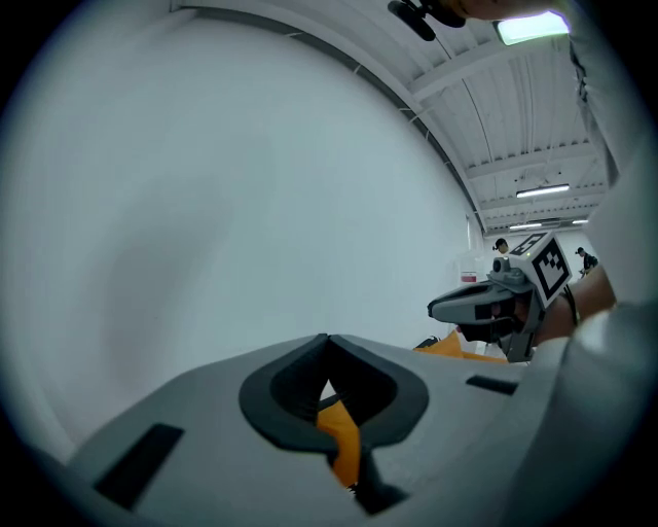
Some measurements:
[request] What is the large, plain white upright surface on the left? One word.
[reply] Wall
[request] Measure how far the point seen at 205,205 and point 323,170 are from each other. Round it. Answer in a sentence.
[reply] The distance of the point seen at 205,205 from point 323,170 is about 46 centimeters.
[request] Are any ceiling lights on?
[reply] Yes, several are lit.
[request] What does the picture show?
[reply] A fisheye view past a grey gripper with black fingertips shows a white wall, a lit ceiling, and a hand holding another gripper with a patterned marker cube.
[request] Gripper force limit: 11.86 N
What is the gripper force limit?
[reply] 11.86 N
